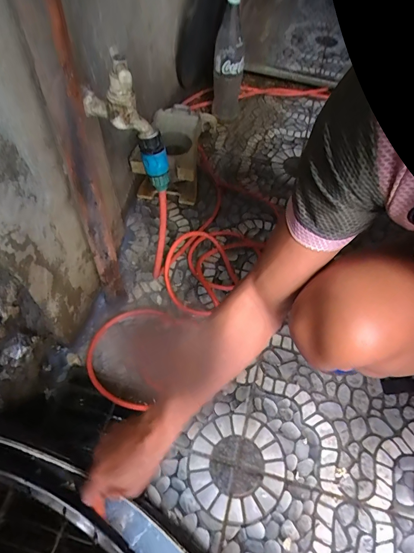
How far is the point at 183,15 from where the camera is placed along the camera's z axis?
0.942 meters

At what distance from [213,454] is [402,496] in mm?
323

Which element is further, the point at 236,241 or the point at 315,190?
the point at 236,241

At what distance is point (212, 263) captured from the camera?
2.643 feet

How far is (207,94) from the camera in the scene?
116.2cm

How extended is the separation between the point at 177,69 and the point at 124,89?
0.722m

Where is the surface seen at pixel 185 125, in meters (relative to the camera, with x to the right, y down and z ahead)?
(-0.056, -0.401, 0.930)

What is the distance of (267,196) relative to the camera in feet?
3.064

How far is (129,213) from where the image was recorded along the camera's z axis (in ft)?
2.913

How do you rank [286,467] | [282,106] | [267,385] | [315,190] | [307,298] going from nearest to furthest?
[315,190]
[307,298]
[286,467]
[267,385]
[282,106]

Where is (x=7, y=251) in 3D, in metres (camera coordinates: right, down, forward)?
(-0.254, -0.031, 0.441)

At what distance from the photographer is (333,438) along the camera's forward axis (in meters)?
0.603

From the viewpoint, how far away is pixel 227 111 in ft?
3.414

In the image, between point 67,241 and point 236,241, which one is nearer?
point 67,241

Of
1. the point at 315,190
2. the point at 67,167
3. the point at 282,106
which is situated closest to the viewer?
the point at 315,190

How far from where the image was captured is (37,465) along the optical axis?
1.655 ft

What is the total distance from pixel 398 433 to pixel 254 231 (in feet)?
1.713

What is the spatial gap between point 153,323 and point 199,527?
36.2 centimetres

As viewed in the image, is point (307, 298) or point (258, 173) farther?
point (258, 173)

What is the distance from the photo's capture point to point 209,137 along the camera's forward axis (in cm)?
104.4

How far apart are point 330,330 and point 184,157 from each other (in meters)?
0.665

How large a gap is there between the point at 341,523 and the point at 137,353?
45.6cm

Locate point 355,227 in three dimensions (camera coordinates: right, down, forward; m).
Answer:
(0.144, -0.047, 0.333)
